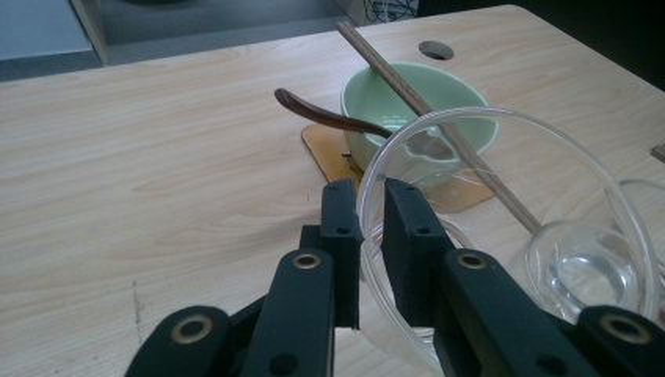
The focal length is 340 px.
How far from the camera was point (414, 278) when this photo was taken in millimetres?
80

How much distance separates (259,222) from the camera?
0.266 metres

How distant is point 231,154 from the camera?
30.7cm

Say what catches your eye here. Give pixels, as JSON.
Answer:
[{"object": "glass", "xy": [510, 236]}]

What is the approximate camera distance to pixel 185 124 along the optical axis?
324mm

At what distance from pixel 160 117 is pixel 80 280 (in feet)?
0.540

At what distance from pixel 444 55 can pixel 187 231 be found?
388 mm

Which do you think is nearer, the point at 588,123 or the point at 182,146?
the point at 182,146

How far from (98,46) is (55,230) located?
4.412ft

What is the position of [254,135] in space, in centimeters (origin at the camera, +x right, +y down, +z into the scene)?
(-7.5, -5.0, 32.3)

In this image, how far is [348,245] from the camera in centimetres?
7.9

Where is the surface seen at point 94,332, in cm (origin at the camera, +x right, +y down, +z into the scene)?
(-14.6, 8.8, 20.6)

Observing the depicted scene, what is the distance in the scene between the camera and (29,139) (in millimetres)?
293

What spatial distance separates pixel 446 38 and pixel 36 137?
0.491 meters

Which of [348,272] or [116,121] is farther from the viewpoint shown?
[116,121]

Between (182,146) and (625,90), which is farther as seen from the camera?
(625,90)

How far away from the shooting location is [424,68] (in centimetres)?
30.3

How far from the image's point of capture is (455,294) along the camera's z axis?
6.6 cm
